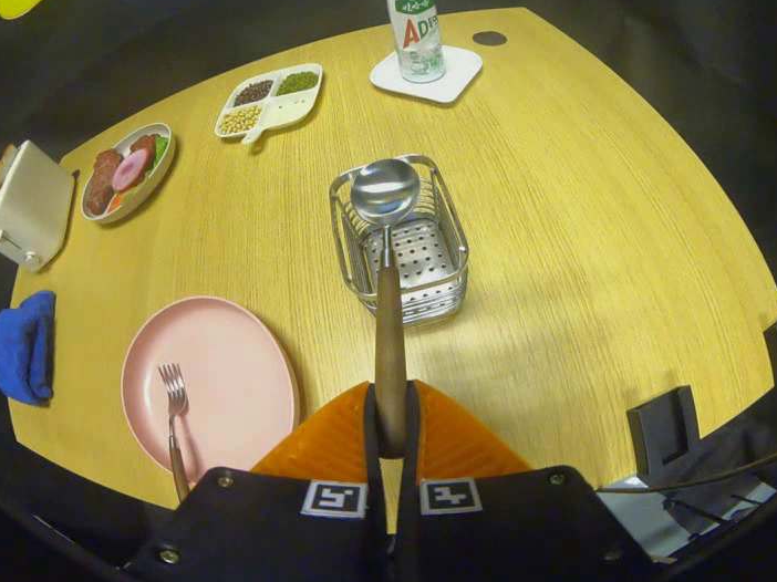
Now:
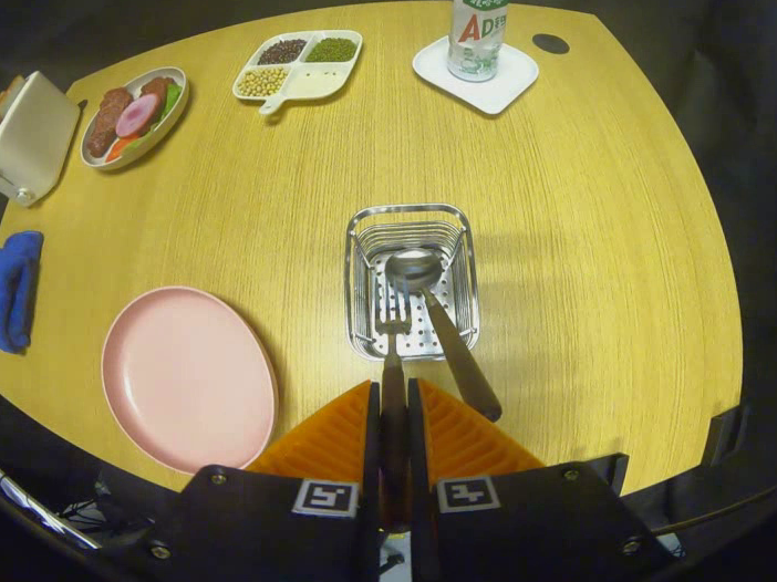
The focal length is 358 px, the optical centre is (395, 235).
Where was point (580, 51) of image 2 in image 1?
[517, 39]
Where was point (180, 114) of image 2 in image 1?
[171, 162]
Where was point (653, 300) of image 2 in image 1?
[650, 226]
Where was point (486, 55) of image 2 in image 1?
[430, 55]
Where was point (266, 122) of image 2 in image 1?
[249, 152]
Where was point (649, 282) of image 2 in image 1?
[639, 212]
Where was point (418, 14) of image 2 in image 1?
[367, 38]
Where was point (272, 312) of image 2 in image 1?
[281, 311]
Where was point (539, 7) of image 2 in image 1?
[473, 11]
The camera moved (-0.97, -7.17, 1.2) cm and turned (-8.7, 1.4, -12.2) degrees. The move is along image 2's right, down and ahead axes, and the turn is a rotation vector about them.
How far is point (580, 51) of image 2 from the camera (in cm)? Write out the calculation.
Same point in image 1: (517, 39)
Lens distortion: too large to triangulate
Depth by eye: about 41.5 cm
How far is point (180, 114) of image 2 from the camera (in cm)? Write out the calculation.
Same point in image 1: (171, 162)
Lens distortion: too large to triangulate
Depth by eye: about 40.5 cm
